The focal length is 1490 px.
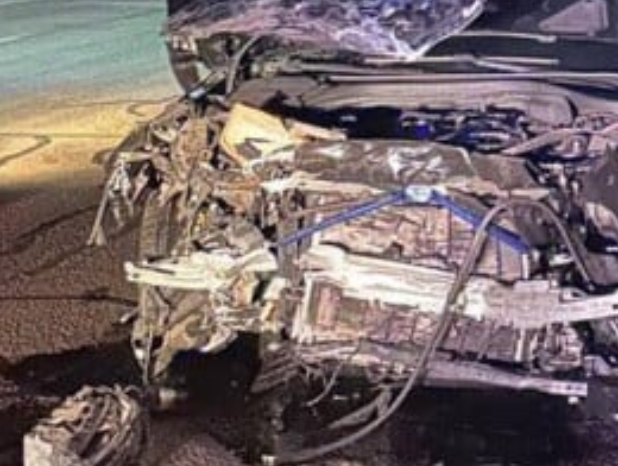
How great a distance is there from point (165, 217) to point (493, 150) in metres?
1.30

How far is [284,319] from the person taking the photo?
5347mm

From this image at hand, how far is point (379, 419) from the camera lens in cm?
511

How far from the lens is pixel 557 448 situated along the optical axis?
490cm

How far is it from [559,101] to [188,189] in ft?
4.54

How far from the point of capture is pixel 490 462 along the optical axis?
478 cm

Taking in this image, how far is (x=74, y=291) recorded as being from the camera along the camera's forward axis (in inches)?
274

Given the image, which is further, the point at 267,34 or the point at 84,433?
the point at 267,34

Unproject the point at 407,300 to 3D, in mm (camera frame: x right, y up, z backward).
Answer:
(334, -229, -5020)

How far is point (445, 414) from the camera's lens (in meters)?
5.22

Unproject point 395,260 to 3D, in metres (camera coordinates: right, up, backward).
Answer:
(0.30, -0.09, -5.06)

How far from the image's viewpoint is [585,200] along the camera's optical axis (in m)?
5.06

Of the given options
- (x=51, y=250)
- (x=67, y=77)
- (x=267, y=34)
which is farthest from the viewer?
(x=67, y=77)

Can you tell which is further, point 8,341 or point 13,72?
point 13,72

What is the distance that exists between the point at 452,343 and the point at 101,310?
2.06 meters

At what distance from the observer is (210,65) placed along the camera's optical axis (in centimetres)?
618

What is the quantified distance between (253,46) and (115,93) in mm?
7610

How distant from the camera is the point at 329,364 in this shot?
5.36m

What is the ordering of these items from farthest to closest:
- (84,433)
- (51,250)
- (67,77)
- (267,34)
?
(67,77) → (51,250) → (267,34) → (84,433)

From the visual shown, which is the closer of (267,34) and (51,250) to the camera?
(267,34)

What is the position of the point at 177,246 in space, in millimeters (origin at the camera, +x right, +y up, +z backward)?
(-480, -48, -5465)

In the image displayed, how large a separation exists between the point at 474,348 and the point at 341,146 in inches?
32.9

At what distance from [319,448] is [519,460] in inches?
26.3
